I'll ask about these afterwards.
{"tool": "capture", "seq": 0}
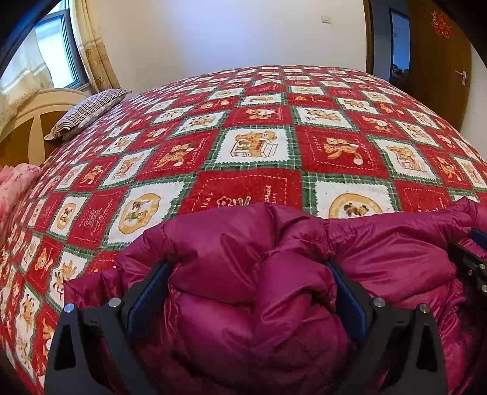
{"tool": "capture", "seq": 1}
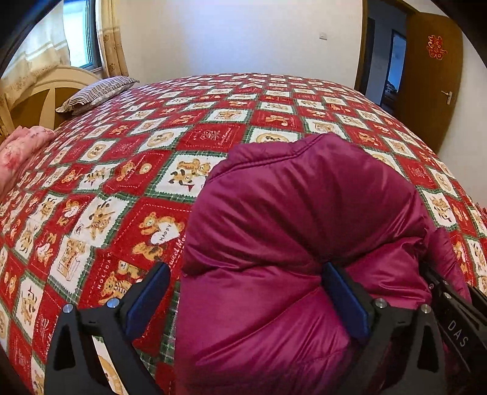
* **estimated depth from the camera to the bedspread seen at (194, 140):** 27.1 cm
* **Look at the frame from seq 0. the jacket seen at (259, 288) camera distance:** 8.4 cm
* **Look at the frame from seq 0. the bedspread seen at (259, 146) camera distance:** 18.7 cm
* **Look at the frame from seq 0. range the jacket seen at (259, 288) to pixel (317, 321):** 3.3 cm
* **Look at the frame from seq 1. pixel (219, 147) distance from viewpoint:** 25.6 cm
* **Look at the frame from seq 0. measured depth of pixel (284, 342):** 6.3 cm
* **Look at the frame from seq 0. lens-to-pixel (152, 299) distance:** 7.6 cm
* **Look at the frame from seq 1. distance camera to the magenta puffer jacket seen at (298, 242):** 9.3 cm
